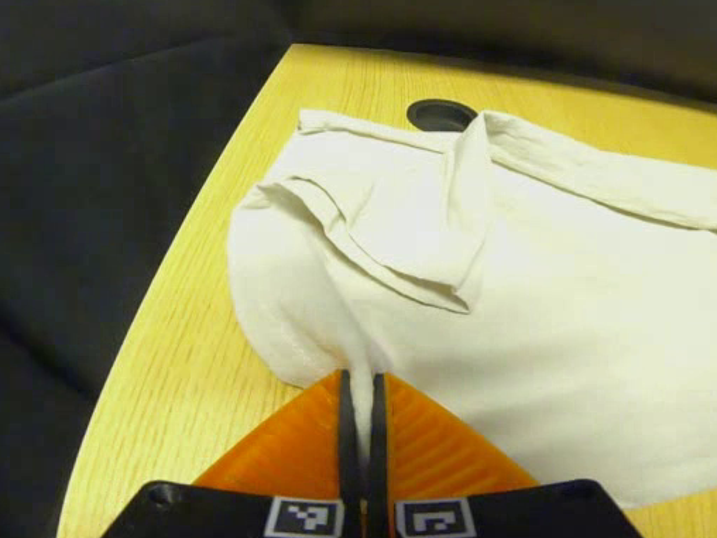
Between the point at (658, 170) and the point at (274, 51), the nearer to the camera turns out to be the point at (658, 170).
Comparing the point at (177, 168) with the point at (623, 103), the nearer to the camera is the point at (623, 103).
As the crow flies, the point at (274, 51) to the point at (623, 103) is 371 mm.
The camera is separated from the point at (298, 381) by 168 mm.
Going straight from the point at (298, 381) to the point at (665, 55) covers 477 mm.
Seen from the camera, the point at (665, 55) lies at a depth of 338 mm.
